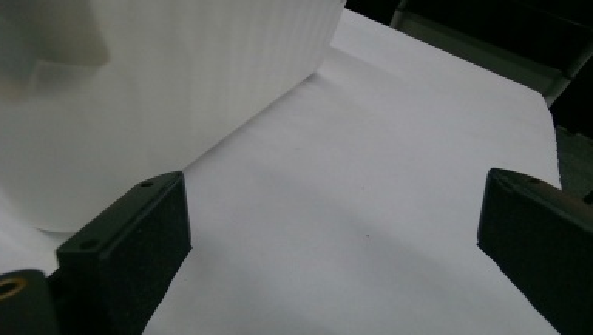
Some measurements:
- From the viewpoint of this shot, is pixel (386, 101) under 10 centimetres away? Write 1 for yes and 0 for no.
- 0
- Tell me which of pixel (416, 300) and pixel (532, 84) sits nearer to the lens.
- pixel (416, 300)
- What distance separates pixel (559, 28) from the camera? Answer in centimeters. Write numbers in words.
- one hundred thirty-three centimetres
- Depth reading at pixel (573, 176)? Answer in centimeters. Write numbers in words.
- one hundred fifty-two centimetres
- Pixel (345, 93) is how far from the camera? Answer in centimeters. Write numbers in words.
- twenty-six centimetres
